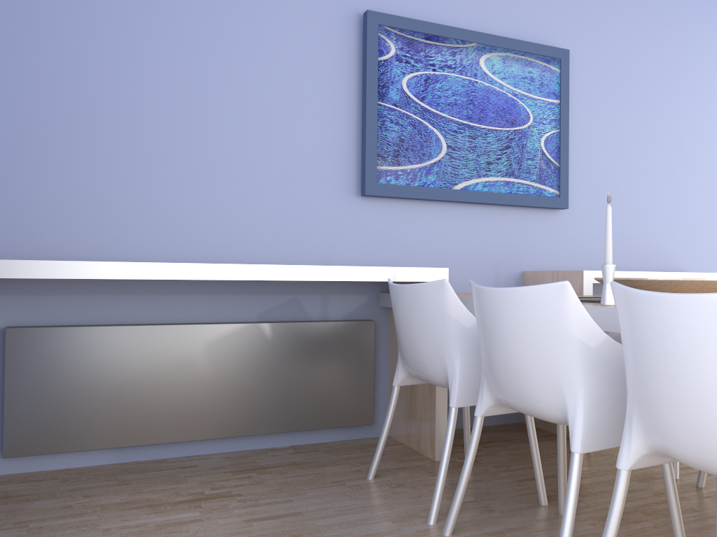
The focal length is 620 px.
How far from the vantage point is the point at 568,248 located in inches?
141

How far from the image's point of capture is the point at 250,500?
2.19 m

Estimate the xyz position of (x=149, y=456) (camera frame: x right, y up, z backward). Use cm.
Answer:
(-90, -81, -266)

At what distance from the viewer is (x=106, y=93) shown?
261 cm

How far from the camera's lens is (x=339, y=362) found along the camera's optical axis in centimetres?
293

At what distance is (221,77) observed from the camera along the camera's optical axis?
9.18 ft

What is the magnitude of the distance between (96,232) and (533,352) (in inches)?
73.3

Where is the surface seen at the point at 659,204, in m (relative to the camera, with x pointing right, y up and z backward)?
(1.87, 0.40, -3.87)

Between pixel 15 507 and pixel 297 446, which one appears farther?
pixel 297 446

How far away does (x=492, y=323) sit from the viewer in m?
1.75

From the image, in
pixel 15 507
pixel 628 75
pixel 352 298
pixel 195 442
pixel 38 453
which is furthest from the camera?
pixel 628 75

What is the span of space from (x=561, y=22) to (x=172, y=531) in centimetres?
328

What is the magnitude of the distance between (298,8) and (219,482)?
7.06 feet

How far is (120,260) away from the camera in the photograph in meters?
2.63

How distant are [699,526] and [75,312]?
2420 mm

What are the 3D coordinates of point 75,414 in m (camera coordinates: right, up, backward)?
(-1.13, -0.59, -2.48)

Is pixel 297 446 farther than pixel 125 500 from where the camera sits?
Yes

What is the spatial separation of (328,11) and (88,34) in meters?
1.10

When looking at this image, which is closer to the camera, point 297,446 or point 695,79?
point 297,446

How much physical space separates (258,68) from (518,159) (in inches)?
57.3

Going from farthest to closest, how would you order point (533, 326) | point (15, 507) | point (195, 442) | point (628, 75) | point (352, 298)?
1. point (628, 75)
2. point (352, 298)
3. point (195, 442)
4. point (15, 507)
5. point (533, 326)

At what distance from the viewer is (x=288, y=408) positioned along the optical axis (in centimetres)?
283

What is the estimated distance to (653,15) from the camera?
12.7 feet
